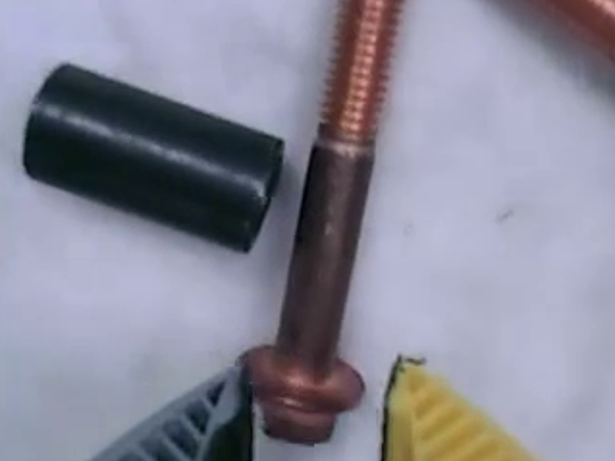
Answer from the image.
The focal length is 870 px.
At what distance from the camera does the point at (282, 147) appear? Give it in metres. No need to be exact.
The camera is 0.13 m from the point at (282, 147).
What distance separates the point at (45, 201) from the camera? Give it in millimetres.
The camera is 143 mm from the point at (45, 201).
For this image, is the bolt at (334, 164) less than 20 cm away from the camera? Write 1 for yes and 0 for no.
1
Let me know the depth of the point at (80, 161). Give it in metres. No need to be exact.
It's about 0.13 m away.
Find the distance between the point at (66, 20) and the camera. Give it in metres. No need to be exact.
Close to 0.13 m.
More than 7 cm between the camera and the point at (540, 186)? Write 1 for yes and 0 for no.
1
